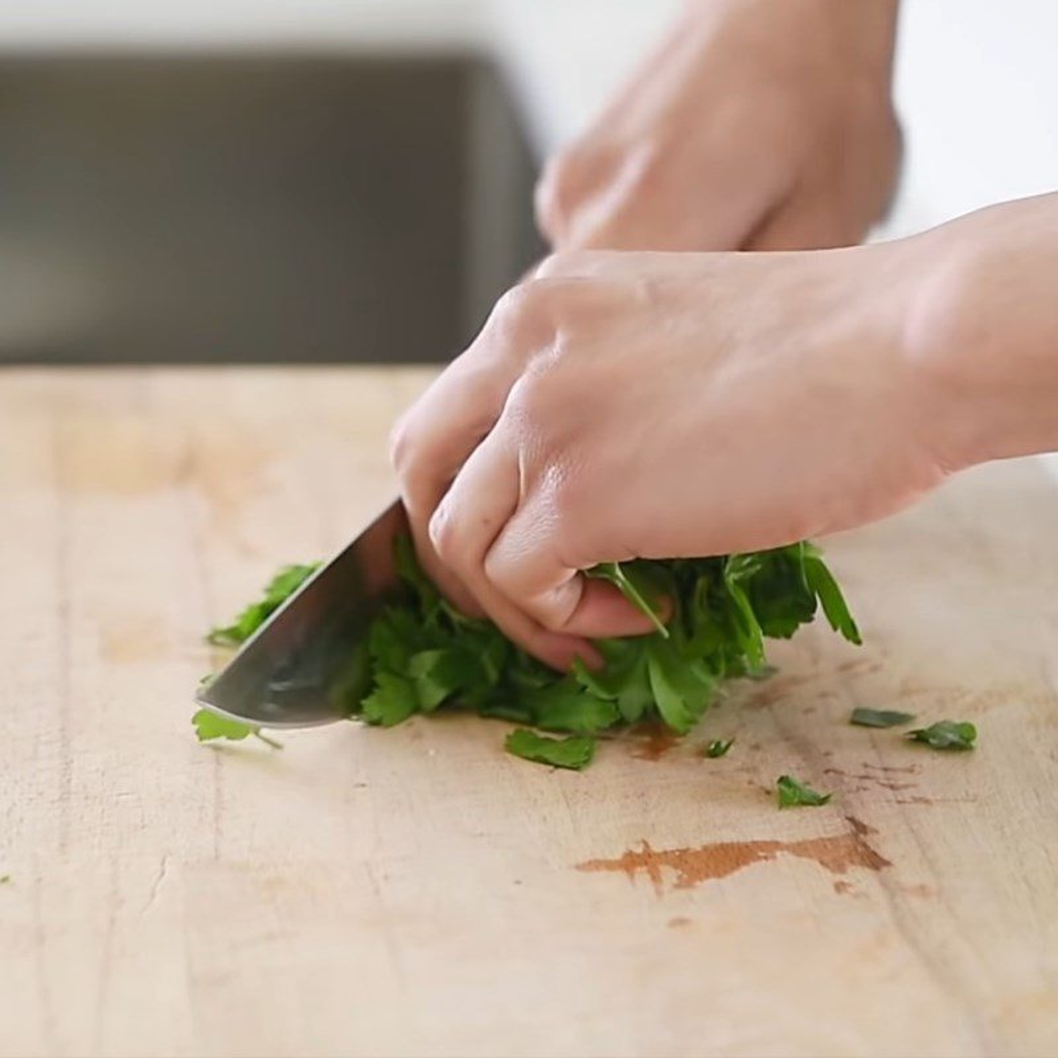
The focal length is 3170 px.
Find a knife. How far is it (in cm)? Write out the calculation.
Location: (312, 639)
Endpoints: (246, 721), (405, 515)
Apparent size = √((405 − 246)² + (721 − 515)²) = 260 px
True size ≈ 6.2 cm
Depth = focal length × true size ÷ apparent size = 3170 × 6.2 ÷ 260 = 75.6 cm
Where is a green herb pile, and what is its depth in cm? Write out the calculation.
Location: (577, 700)
Endpoints: (196, 716), (852, 620)
Apparent size = √((852 − 196)² + (716 − 620)²) = 663 px
True size ≈ 15.6 cm
Depth = focal length × true size ÷ apparent size = 3170 × 15.6 ÷ 663 = 74.6 cm
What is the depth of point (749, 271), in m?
0.68
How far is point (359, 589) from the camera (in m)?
0.77
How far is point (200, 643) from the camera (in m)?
0.79
